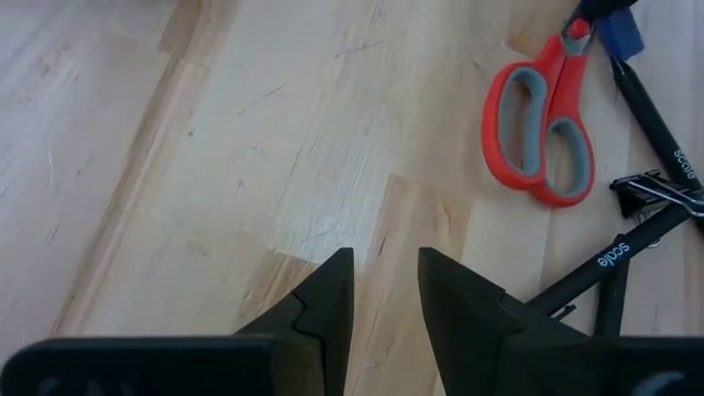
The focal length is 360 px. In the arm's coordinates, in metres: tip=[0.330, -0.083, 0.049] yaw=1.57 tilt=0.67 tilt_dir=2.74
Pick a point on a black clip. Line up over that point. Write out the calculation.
Black clip: pixel (649, 196)
Spot straight below the gripper: (348, 272)
Offset right in the image ≈ 0.155 m
Offset up in the image ≈ 0.040 m
Image right, in the arm's axes = (cos(yaw), sin(yaw)) = (cos(1.57), sin(1.57)) = (0.001, 1.000)
Image up, in the arm's axes = (-sin(yaw), cos(yaw)) = (-1.000, 0.001)
Move = offset right * image right + offset up * image up = 0.155 * (0.001, 1.000) + 0.040 * (-1.000, 0.001) = (-0.040, 0.155) m
Goal = tip + move = (0.330, -0.083) + (-0.040, 0.155) = (0.290, 0.072) m
Length of the move = sqrt((-0.040)^2 + 0.155^2) = 0.160 m
Already lined up (within 0.02 m)? 0.160 >= 0.02, so no
